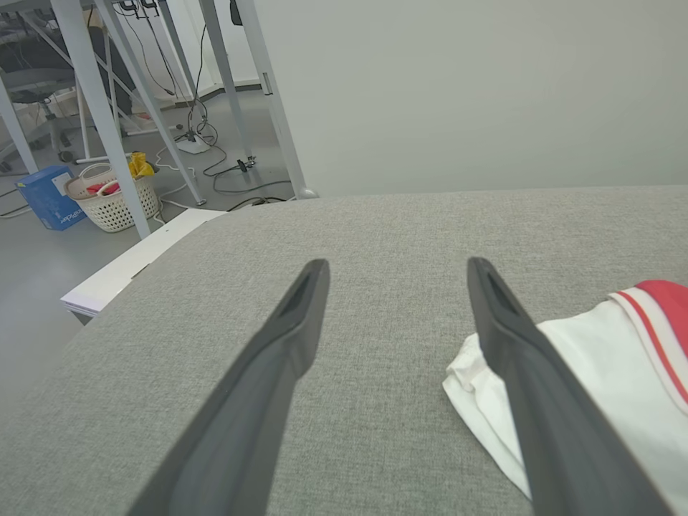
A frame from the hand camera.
In three-dimensional space, how far apart are the white woven basket near (113, 207) and the spot at (267, 369), in feet? Return JSON.
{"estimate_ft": 4.6}
In three-dimensional space, how far apart are the spot at (70, 175) and the blue box near (46, 199), in feet? Return JSON.
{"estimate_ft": 0.4}
In three-dimensional space, how far apart are the spot at (297, 110) and the spot at (201, 62), in feet? Return JSON.
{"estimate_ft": 8.0}
In three-dimensional space, how far apart are the spot at (665, 135) and the spot at (188, 104), in feet? Return JSON.
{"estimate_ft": 9.3}
Report the depth value at the white woven basket near (113, 207). Give it in feet. Return JSON.
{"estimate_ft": 4.0}
Could you estimate how far the blue box near (46, 199) is from the camera, in feet? Return JSON.
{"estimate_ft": 4.3}
